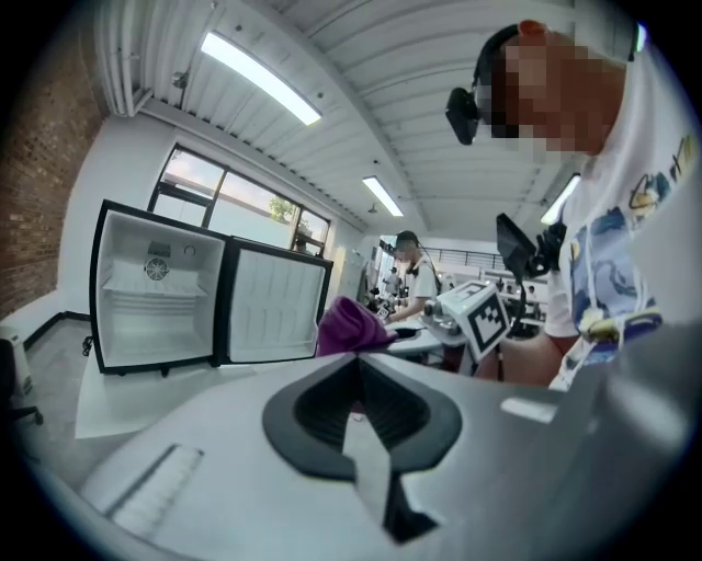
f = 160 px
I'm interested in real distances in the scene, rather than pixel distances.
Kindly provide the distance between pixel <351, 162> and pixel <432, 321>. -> About 2.493m apart.
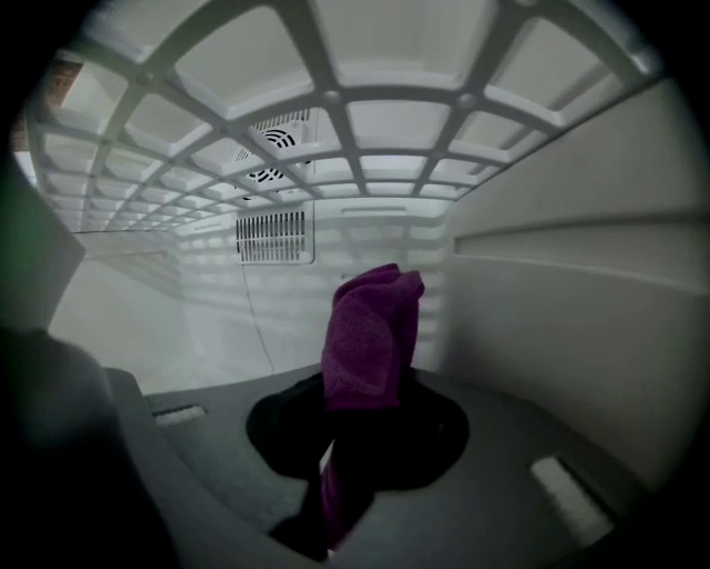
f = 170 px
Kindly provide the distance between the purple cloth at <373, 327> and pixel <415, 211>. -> About 0.102m apart.
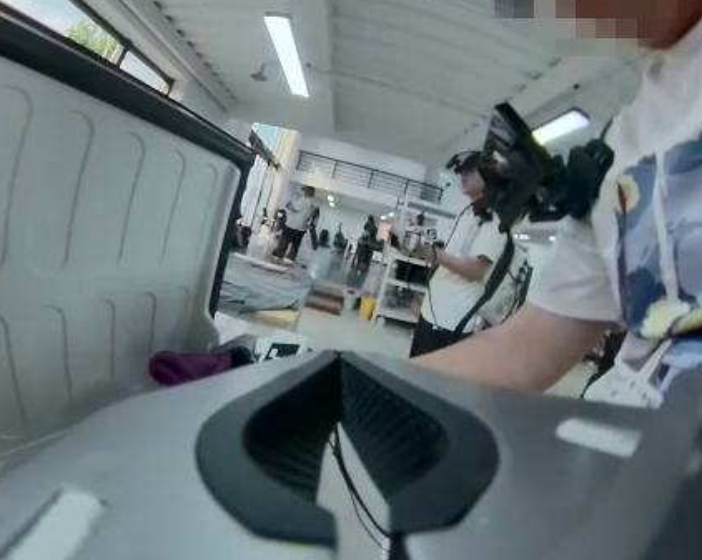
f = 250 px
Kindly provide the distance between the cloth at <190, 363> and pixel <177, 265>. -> About 0.125m apart.
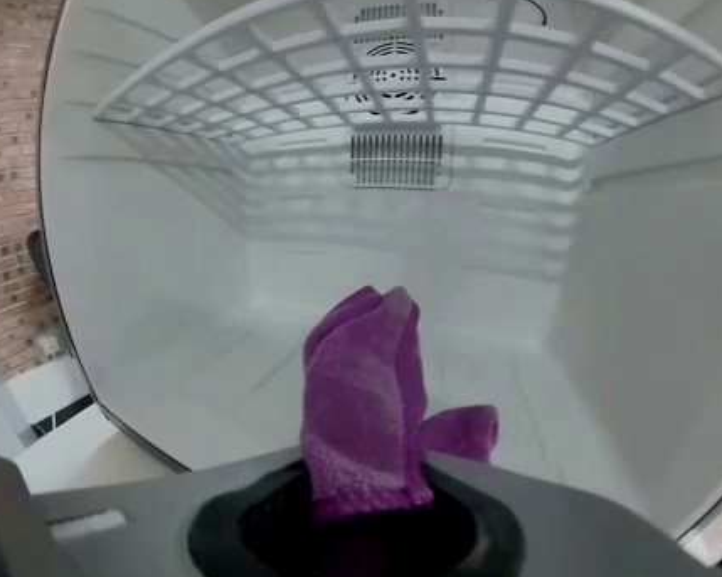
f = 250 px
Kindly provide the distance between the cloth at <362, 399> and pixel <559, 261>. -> About 0.225m apart.
